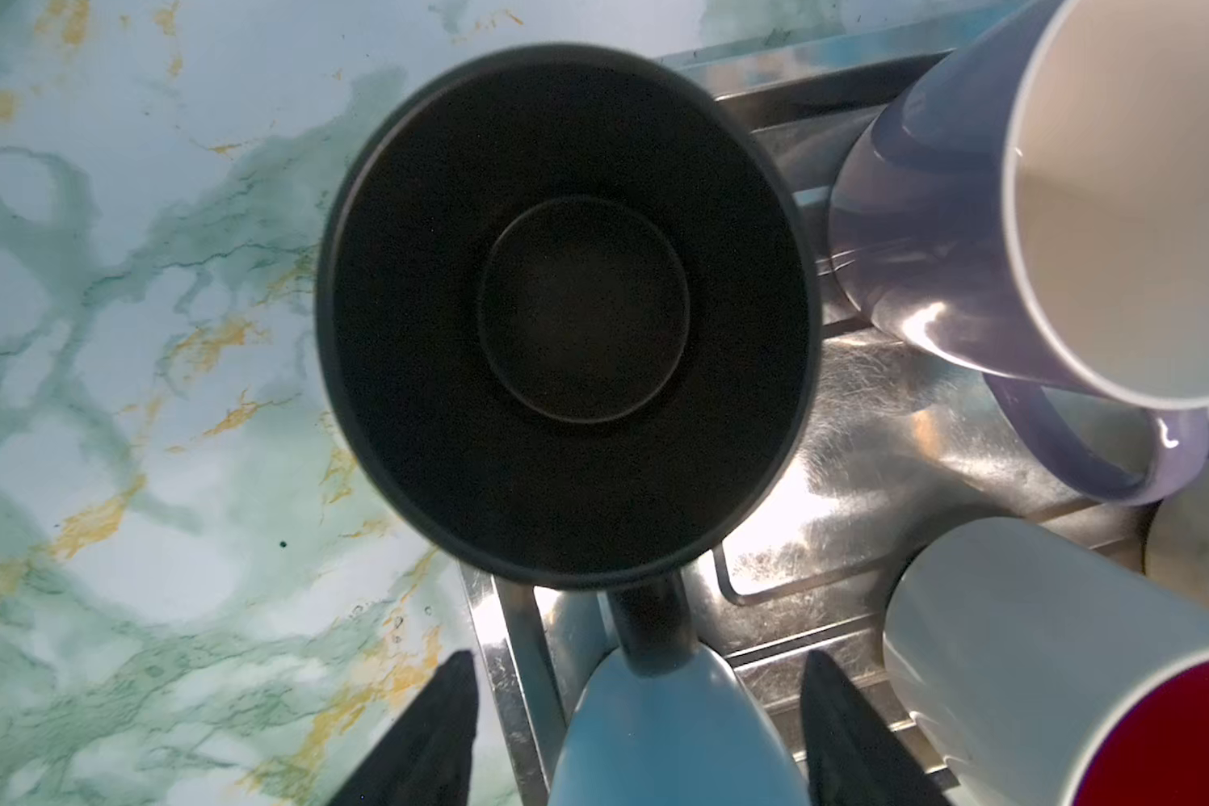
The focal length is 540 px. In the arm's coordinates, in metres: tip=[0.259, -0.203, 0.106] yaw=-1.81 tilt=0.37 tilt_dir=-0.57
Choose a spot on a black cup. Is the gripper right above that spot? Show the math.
Black cup: pixel (564, 312)
Spot straight below the gripper: (594, 490)
Gap right in the image: about -0.010 m
Gap up in the image: about 0.058 m
Image right, in the arm's axes = (cos(yaw), sin(yaw)) = (cos(-1.81), sin(-1.81)) = (-0.237, -0.972)
Image up, in the arm's axes = (-sin(yaw), cos(yaw)) = (0.972, -0.237)
Move = gap right * image right + gap up * image up = -0.010 * (-0.237, -0.972) + 0.058 * (0.972, -0.237) = (0.059, -0.004) m
Goal = tip + move = (0.259, -0.203) + (0.059, -0.004) = (0.318, -0.207) m
Distance to move = sqrt(0.059^2 + (-0.004)^2) = 0.059 m
Lined up (within 0.02 m)? 0.059 >= 0.02, so no
